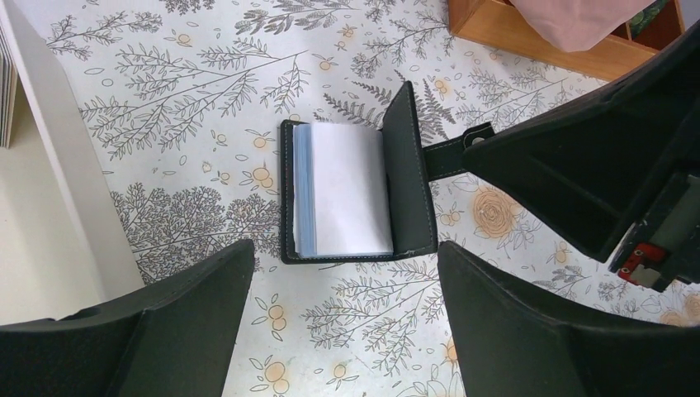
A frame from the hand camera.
1. What's the approach distance from the fingertips to the card holder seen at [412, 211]? Round it.
About 5 cm
2. The card holder is on the left or the right of the end effector?
Right
3. The pink cloth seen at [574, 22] on the left side of the tool? True or false?
False
